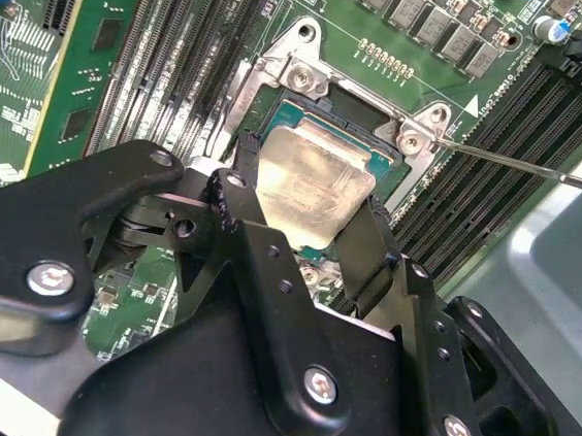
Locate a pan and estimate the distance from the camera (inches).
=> No pan in view.
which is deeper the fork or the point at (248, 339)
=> Not in view.
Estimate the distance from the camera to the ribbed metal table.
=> Can't see any ribbed metal table.
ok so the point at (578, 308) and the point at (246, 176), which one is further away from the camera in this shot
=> The point at (578, 308).
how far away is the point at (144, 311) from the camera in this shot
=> 7.5 inches.
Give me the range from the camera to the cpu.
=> 5.7 inches.
